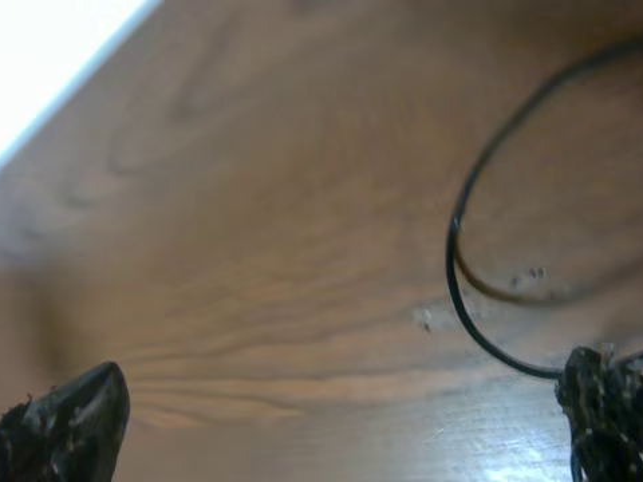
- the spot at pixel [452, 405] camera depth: 9.3 in.
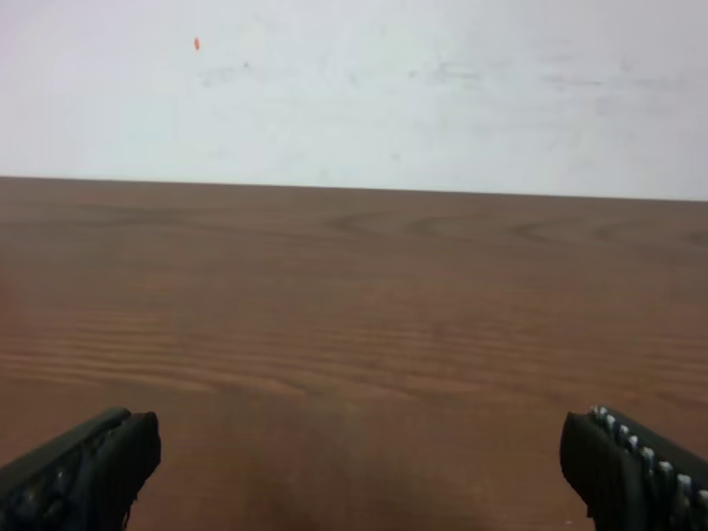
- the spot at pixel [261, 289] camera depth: 16.6 in.
